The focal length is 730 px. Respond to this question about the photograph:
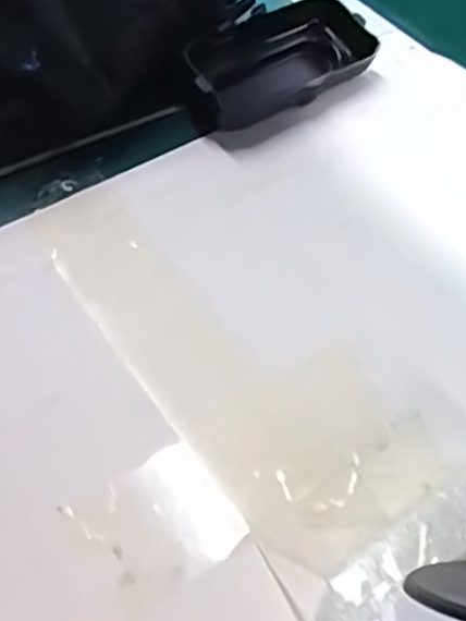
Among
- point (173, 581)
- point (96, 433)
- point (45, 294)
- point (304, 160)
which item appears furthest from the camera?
point (304, 160)

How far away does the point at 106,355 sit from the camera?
29.4 centimetres

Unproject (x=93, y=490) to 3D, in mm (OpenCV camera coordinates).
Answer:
(-48, 62, 262)

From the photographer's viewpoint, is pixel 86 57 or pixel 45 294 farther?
pixel 86 57

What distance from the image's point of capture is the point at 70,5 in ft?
1.171

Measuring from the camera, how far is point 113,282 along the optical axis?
31.4cm

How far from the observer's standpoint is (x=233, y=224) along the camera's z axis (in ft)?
1.107

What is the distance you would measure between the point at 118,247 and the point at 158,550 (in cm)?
13.2

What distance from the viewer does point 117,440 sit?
27.3 centimetres

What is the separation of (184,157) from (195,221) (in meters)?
0.046

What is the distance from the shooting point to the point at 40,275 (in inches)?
12.22

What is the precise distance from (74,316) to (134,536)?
0.304 ft

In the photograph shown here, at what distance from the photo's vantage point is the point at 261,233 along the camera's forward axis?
0.336m

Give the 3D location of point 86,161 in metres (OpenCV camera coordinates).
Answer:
(-0.072, -0.073, 0.360)

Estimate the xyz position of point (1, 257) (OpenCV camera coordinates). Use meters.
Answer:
(-0.098, -0.023, 0.318)

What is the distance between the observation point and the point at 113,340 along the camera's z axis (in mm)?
300

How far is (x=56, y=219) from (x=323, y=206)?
12.2 cm

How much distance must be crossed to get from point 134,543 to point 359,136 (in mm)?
202

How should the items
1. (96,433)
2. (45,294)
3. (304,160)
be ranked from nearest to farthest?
(96,433), (45,294), (304,160)

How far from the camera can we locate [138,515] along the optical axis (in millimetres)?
258

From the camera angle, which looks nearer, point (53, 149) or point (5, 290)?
point (5, 290)

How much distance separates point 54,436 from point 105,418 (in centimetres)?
1.9
